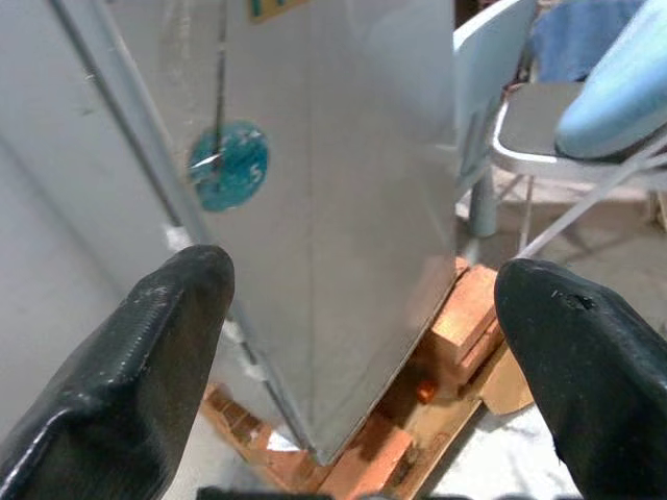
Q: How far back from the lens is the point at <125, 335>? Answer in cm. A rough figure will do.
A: Somewhere near 6 cm.
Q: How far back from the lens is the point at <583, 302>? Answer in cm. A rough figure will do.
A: Around 7 cm.
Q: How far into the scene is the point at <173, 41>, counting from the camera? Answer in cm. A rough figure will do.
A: Close to 27 cm.
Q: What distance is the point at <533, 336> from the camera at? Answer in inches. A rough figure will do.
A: The camera is 3 in from the point at <533, 336>.
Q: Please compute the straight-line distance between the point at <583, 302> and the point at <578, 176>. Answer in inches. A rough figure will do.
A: About 32 in apart.
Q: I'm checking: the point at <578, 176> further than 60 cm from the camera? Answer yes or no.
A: yes
